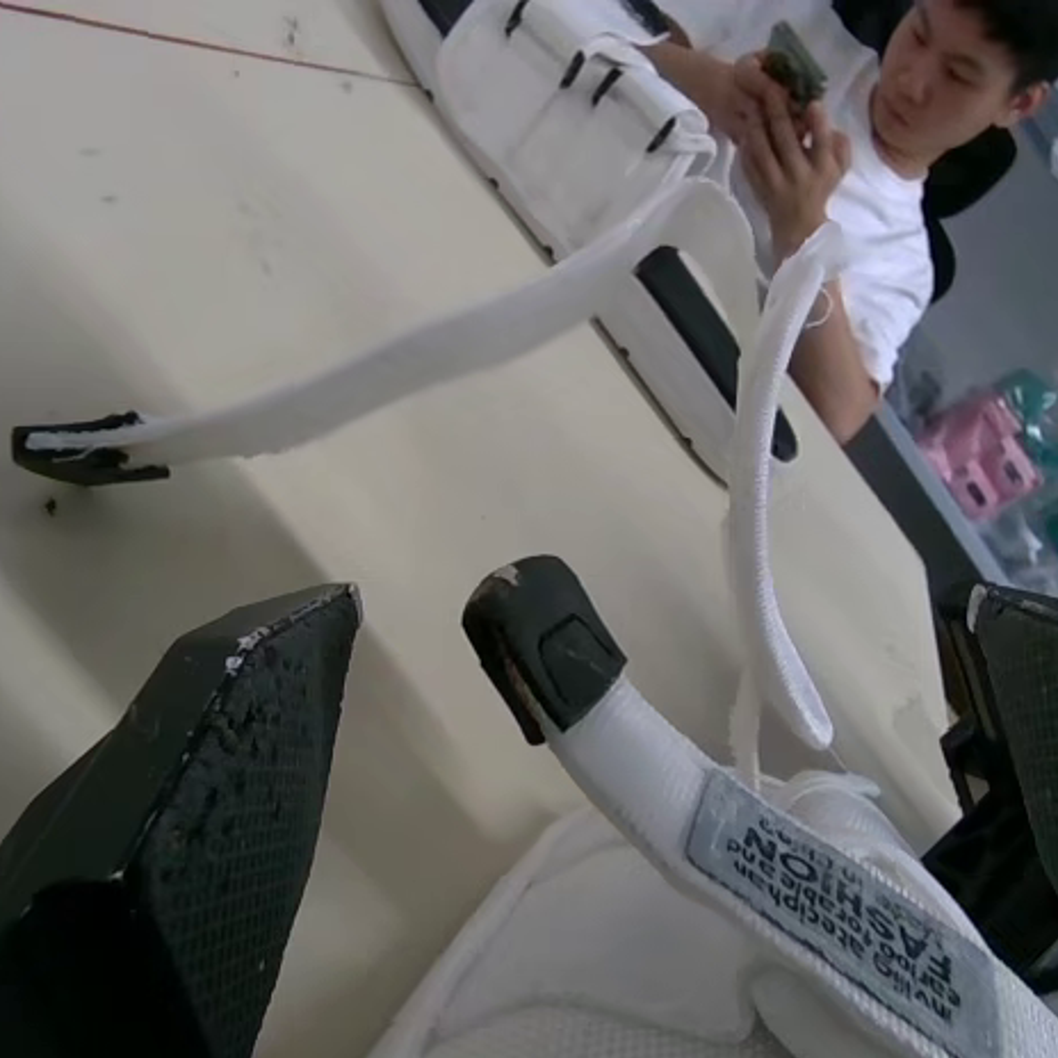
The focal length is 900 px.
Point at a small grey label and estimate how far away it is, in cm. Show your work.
Position in the image: (817, 894)
Opposite edges: (699, 807), (998, 1028)
Span in the image = √((998 − 699)² + (1028 − 807)²) = 372 px
True span ≈ 3.2 cm
Distance = focal length × true span / span in the image = 900 × 3.2 / 372 = 7.7 cm
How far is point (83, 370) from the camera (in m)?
0.134
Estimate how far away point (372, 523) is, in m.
0.171
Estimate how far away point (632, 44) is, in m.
0.345
